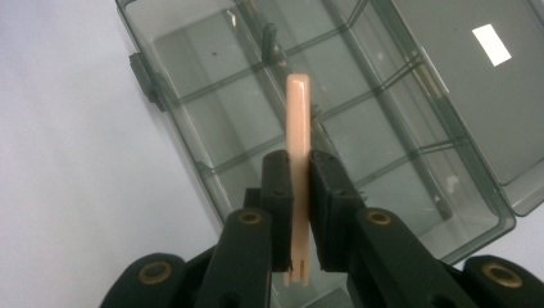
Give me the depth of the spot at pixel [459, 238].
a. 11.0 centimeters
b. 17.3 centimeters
b
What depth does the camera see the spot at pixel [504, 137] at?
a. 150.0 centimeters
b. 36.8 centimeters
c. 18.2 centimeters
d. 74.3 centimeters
c
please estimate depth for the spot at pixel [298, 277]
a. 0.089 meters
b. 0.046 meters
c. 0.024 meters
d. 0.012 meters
a
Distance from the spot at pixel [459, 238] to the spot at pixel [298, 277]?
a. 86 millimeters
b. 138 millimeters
b
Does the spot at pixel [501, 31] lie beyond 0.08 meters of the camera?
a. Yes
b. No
a
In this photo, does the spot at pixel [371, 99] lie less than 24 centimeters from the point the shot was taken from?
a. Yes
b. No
a
